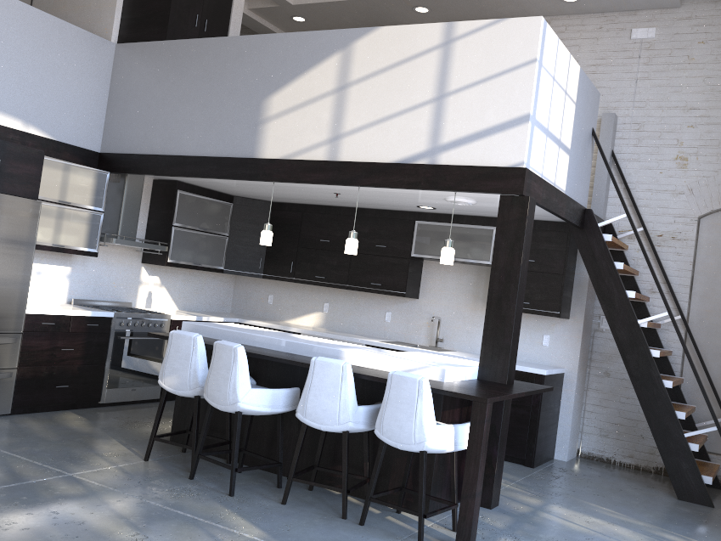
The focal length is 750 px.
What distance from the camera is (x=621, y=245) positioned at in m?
7.13

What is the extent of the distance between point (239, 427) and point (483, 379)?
5.65 ft

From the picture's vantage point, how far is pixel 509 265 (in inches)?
208

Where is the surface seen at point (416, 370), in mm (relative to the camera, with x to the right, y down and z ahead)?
(369, 659, 4951)

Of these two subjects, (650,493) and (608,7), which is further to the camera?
(608,7)

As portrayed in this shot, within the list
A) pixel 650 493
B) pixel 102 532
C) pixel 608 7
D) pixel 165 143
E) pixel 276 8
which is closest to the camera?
pixel 102 532

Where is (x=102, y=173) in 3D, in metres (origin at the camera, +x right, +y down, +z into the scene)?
(-2.42, -0.91, 7.12)

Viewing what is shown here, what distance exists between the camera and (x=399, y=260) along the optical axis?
7.98m

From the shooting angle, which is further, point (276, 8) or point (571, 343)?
point (276, 8)

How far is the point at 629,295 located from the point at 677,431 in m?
1.22

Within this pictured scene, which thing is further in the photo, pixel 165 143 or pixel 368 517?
pixel 165 143

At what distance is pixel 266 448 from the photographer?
549cm

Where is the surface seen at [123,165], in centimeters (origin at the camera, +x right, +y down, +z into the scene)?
(-227, -101, 727)

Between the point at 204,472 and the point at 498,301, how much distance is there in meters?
2.36

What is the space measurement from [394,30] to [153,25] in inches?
108

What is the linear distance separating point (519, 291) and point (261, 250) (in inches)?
168

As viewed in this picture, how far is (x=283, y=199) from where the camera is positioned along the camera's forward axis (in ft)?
27.8

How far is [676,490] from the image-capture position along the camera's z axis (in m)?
6.24

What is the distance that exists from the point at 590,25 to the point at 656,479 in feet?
15.3

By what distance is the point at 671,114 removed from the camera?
743 centimetres

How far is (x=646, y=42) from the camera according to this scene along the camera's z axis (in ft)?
24.9

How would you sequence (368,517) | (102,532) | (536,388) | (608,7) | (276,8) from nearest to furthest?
1. (102,532)
2. (368,517)
3. (536,388)
4. (608,7)
5. (276,8)

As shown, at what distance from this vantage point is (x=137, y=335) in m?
7.28
